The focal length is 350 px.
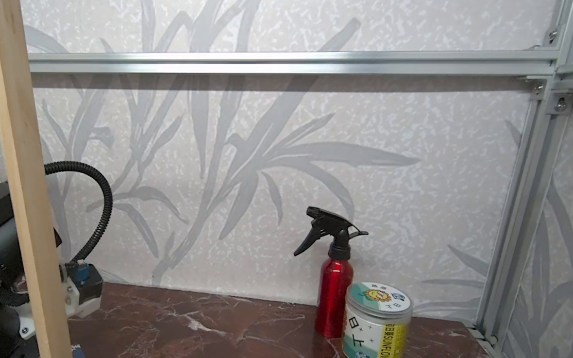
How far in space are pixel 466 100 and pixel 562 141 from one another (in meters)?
0.133

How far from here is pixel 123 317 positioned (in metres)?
0.516

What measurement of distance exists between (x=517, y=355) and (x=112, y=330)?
0.648 meters

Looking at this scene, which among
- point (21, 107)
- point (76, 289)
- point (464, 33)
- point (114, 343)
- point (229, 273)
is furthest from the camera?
point (229, 273)

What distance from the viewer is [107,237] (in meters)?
0.647

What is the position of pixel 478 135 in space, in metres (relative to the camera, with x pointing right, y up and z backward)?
(0.289, 0.058, -0.635)

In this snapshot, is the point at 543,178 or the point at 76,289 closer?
the point at 76,289

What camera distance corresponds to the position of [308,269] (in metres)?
0.670

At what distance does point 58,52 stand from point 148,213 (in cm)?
32.0

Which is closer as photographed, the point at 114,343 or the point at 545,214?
the point at 114,343

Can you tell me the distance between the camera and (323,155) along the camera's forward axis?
0.637 meters

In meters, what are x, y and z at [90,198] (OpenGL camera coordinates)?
(-0.395, -0.034, -0.634)

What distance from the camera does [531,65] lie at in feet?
1.948

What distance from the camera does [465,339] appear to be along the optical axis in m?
0.592

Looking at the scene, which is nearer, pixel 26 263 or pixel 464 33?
pixel 26 263

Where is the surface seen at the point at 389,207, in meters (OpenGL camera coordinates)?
(0.170, -0.051, -0.654)

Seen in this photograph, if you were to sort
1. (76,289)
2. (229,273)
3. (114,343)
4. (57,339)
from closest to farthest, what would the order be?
1. (57,339)
2. (76,289)
3. (114,343)
4. (229,273)

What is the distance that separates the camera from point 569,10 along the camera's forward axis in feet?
1.912

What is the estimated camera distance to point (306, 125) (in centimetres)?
62.8

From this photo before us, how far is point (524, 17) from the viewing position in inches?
23.90

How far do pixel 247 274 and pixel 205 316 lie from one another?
0.137m

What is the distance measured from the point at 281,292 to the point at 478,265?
341 mm

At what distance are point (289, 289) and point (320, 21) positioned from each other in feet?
1.441
